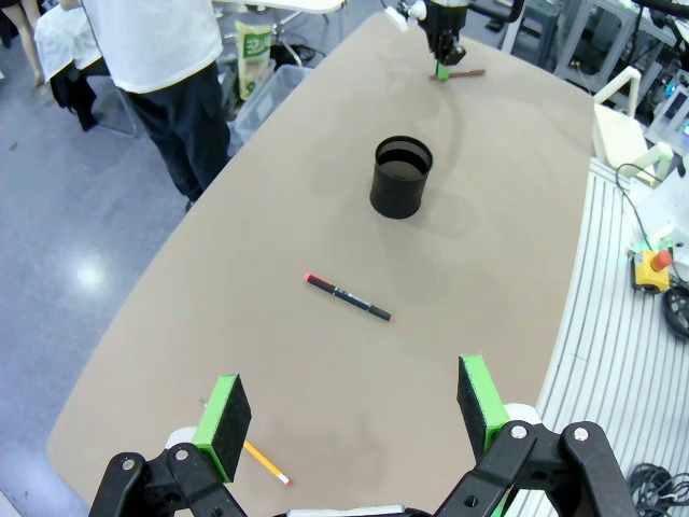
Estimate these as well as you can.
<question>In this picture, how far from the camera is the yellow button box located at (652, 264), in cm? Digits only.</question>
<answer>65.7</answer>
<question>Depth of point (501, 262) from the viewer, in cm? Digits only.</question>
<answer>57.5</answer>
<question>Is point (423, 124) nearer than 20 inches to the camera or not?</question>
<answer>No</answer>
